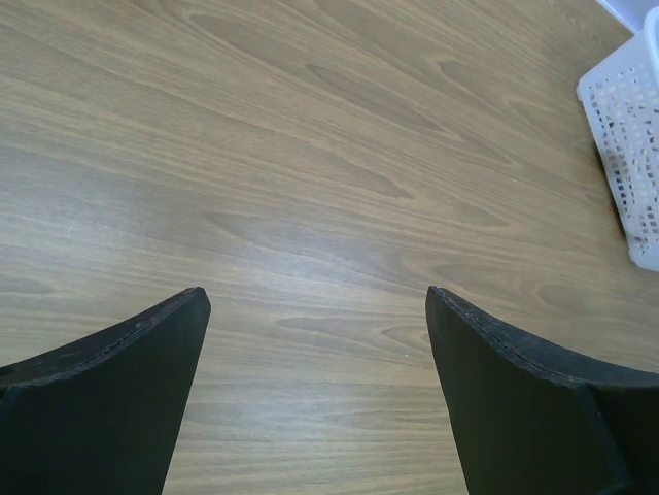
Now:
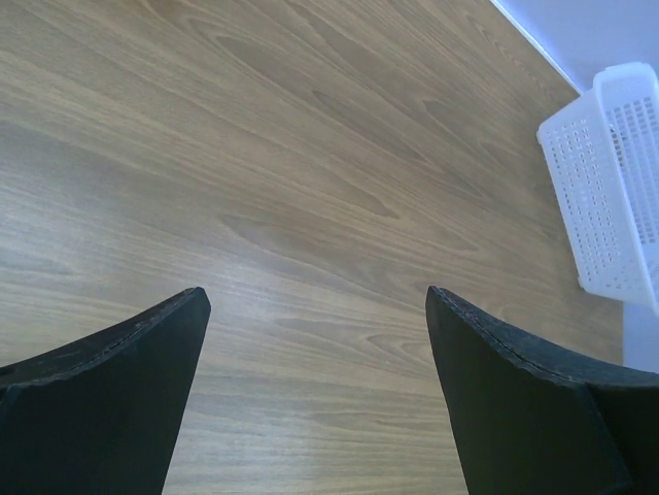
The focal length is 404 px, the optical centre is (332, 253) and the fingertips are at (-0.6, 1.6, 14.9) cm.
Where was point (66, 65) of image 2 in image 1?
[25, 68]
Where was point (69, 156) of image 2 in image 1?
[38, 166]
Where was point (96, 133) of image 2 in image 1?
[64, 139]
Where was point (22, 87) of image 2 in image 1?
out of view
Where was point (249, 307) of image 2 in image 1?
[248, 309]
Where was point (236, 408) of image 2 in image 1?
[240, 416]
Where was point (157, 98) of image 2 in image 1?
[128, 93]
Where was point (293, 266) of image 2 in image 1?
[295, 261]
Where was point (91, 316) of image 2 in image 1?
[77, 332]
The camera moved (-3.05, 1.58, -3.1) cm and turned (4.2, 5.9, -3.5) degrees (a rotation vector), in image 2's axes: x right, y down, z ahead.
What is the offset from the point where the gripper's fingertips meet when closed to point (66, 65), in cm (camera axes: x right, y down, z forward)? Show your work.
In image 1: (25, 68)
Lens distortion: small
Without the rotation = (25, 68) rotated by (-4.2, -5.9, 3.5) degrees = (-22, 68)
Disparity in x = -22 − 66 = -88 px
Pixels from centre = -22 − 332 = -354 px
Depth = (focal length × move right − pixels from centre × move ahead) ÷ disparity = (404 × (-3.05) − (-354) × (-3.1)) ÷ (-88) = (-1232.2 − 1097.4) ÷ (-88) = -2329.6 ÷ (-88) = 26.5 cm
Right of the camera ≈ -17.7 cm
Down from the camera ≈ -12.5 cm
From the fingertips = (right, down, depth) − fingertips = (-17.7, -12.5, 26.5) − (-0.6, 1.6, 14.9) = (-17.1, -14.1, 11.6) cm
Is that point where the fingertips would close? no
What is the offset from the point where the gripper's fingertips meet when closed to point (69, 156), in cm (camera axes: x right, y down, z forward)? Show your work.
In image 1: (38, 166)
Lens distortion: small
Without the rotation = (38, 166) rotated by (-4.2, -5.9, 3.5) degrees = (-20, 170)
Disparity in x = -20 − 69 = -89 px
Pixels from centre = -20 − 332 = -352 px
Depth = (focal length × move right − pixels from centre × move ahead) ÷ disparity = (404 × (-3.05) − (-352) × (-3.1)) ÷ (-89) = (-1232.2 − 1091.2) ÷ (-89) = -2323.4 ÷ (-89) = 26.1 cm
Right of the camera ≈ -17.2 cm
Down from the camera ≈ -6.3 cm
From the fingertips = (right, down, depth) − fingertips = (-17.2, -6.3, 26.1) − (-0.6, 1.6, 14.9) = (-16.6, -7.9, 11.2) cm
Is that point where the fingertips would close? no
